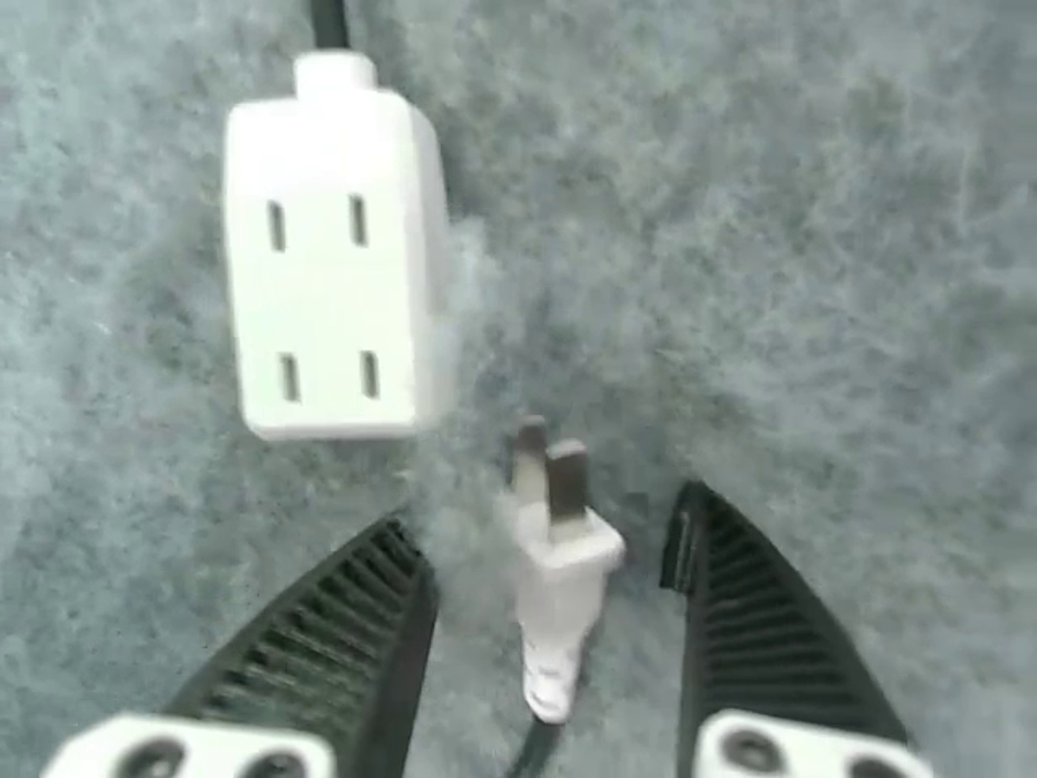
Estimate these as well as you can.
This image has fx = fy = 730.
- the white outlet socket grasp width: 32 millimeters
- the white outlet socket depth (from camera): 104 millimeters
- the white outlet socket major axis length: 57 millimeters
